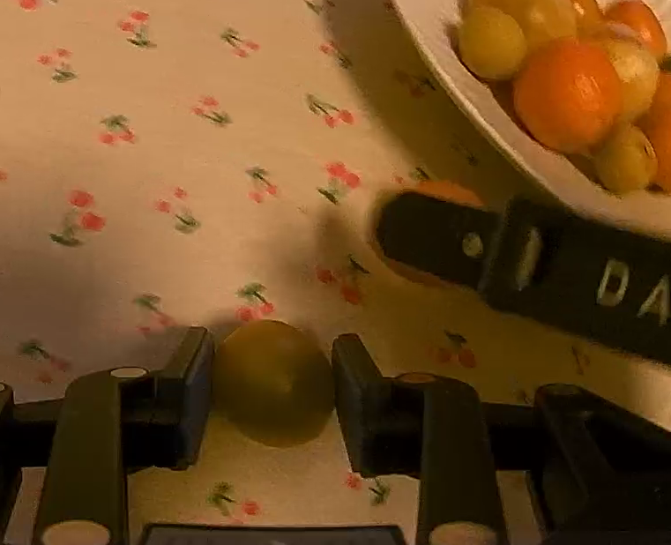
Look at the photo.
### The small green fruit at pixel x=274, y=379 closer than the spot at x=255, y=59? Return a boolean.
true

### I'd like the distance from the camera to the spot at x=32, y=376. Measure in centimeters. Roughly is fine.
roughly 15 cm

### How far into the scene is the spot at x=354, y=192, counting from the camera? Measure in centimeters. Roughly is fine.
roughly 21 cm

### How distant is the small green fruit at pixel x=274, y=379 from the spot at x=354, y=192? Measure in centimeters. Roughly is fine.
roughly 9 cm

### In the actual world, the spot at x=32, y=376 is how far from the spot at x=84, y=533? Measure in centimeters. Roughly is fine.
roughly 10 cm

